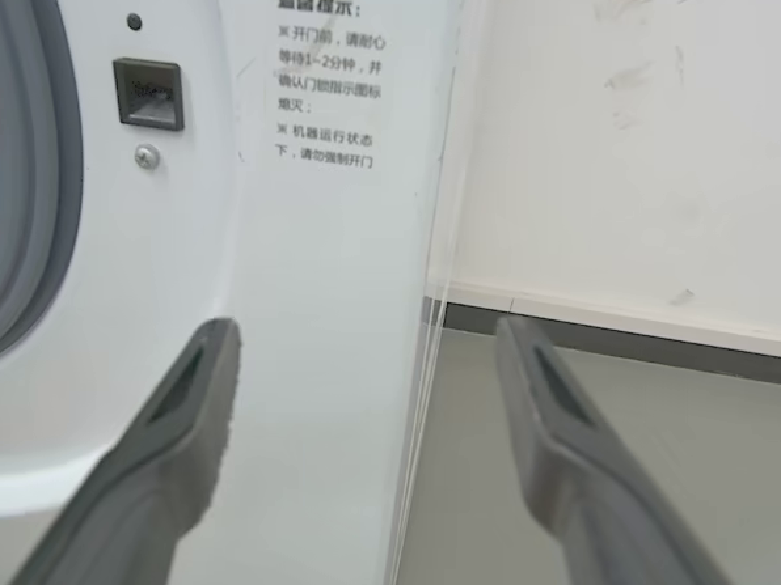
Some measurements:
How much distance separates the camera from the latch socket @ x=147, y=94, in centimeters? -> 21.3 centimeters.
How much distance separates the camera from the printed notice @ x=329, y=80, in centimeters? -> 17.7 centimeters.
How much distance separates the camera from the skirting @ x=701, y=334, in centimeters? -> 82.5 centimeters.
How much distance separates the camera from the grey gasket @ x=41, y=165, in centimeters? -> 23.4 centimeters.
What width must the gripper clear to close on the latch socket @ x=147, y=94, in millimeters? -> 22 millimeters.
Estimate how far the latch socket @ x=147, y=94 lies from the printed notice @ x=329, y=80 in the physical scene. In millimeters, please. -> 72 millimeters.
